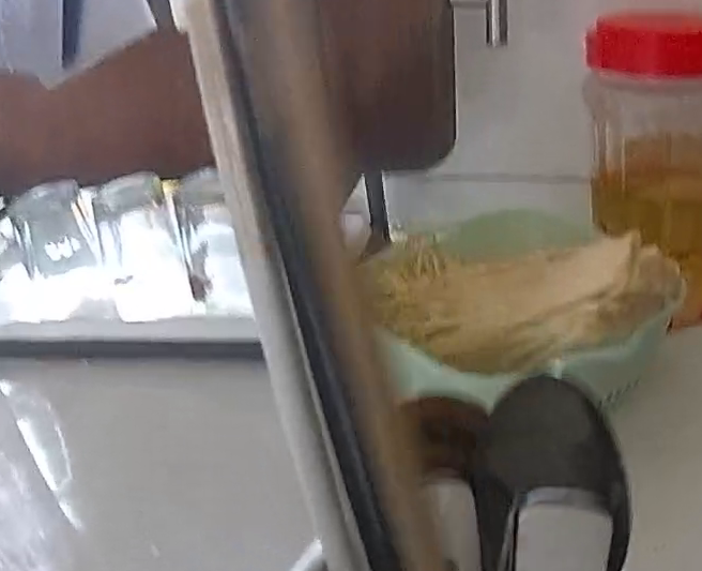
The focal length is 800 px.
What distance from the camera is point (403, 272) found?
405mm

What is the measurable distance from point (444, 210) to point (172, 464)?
10.74 inches

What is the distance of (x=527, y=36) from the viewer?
473 millimetres

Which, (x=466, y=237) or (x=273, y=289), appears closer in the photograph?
(x=273, y=289)

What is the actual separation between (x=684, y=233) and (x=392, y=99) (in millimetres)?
181

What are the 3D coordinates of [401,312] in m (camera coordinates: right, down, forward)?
(0.024, 0.013, 0.377)

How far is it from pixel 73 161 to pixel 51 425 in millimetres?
193

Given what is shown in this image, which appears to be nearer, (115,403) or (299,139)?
(299,139)

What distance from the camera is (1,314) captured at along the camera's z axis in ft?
1.761

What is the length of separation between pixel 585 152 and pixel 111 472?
35.3 centimetres

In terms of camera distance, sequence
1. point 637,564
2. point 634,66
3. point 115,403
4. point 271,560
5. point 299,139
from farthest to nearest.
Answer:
point 115,403
point 634,66
point 271,560
point 637,564
point 299,139

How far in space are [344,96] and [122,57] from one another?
0.499ft

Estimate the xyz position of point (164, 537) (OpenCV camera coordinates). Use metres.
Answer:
(-0.087, 0.111, 0.341)

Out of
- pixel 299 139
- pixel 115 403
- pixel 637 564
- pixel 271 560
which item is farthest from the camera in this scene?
pixel 115 403

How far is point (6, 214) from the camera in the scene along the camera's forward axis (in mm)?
552

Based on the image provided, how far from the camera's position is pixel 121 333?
48.3 cm

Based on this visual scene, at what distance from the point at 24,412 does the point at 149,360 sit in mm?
86

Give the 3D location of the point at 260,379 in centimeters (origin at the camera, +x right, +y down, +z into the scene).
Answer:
(-5.1, 5.2, 44.3)

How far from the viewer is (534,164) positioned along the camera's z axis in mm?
518

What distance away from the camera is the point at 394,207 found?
0.573 metres

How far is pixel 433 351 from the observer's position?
354mm

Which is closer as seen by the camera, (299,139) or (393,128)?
(299,139)

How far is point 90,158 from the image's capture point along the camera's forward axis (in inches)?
20.71
